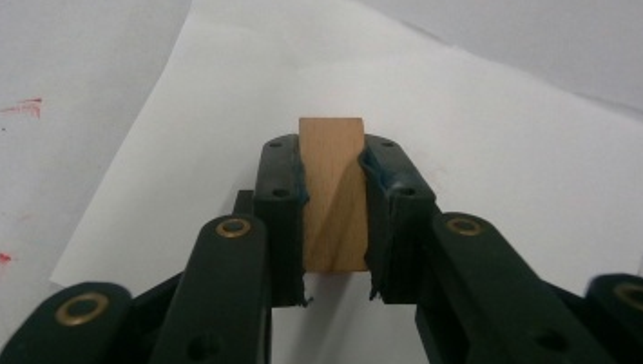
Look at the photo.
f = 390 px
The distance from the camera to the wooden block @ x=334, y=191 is 9.2 centimeters.
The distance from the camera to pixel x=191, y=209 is 10.6 centimeters.
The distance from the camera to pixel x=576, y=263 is 11.3 centimeters.
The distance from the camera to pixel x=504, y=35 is 12.6 centimeters.
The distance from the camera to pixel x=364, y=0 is 12.5 centimeters.
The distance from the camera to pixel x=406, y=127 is 11.7 centimeters.
